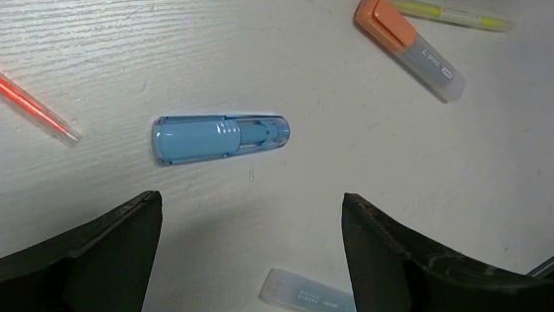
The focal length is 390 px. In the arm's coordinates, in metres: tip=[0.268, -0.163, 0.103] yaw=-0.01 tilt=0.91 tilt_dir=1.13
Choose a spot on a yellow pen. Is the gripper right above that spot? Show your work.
Yellow pen: at (407, 6)
Where the gripper would land: (182, 174)
Gap right in the image ~ 0.167 m
Gap up in the image ~ 0.118 m
Image right, in the arm's axes = (cos(yaw), sin(yaw)) = (cos(-0.01), sin(-0.01)) = (1.000, -0.010)
Image up, in the arm's axes = (-sin(yaw), cos(yaw)) = (0.010, 1.000)
Move = gap right * image right + gap up * image up = 0.167 * (1.000, -0.010) + 0.118 * (0.010, 1.000) = (0.168, 0.116) m
New position = tip + move = (0.268, -0.163) + (0.168, 0.116) = (0.436, -0.047) m
Length of the move = sqrt(0.168**2 + 0.116**2) = 0.204 m
Lined up (within 0.02 m)? 0.204 >= 0.02, so no
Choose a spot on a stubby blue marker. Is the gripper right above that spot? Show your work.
Stubby blue marker: at (184, 139)
Where the gripper would land: (182, 174)
Gap right in the image ~ -0.002 m
Gap up in the image ~ 0.021 m
Image right, in the arm's axes = (cos(yaw), sin(yaw)) = (cos(-0.01), sin(-0.01)) = (1.000, -0.010)
Image up, in the arm's axes = (-sin(yaw), cos(yaw)) = (0.010, 1.000)
Move = gap right * image right + gap up * image up = -0.002 * (1.000, -0.010) + 0.021 * (0.010, 1.000) = (-0.002, 0.021) m
New position = tip + move = (0.268, -0.163) + (-0.002, 0.021) = (0.266, -0.142) m
Length of the move = sqrt((-0.002)**2 + 0.021**2) = 0.021 m
Lined up (within 0.02 m)? 0.021 >= 0.02, so no
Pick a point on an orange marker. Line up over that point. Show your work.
Orange marker: at (377, 16)
Where the gripper would land: (182, 174)
Gap right in the image ~ 0.128 m
Gap up in the image ~ 0.103 m
Image right, in the arm's axes = (cos(yaw), sin(yaw)) = (cos(-0.01), sin(-0.01)) = (1.000, -0.010)
Image up, in the arm's axes = (-sin(yaw), cos(yaw)) = (0.010, 1.000)
Move = gap right * image right + gap up * image up = 0.128 * (1.000, -0.010) + 0.103 * (0.010, 1.000) = (0.129, 0.102) m
New position = tip + move = (0.268, -0.163) + (0.129, 0.102) = (0.397, -0.061) m
Length of the move = sqrt(0.129**2 + 0.102**2) = 0.164 m
Lined up before moving (within 0.02 m)? 0.164 >= 0.02, so no
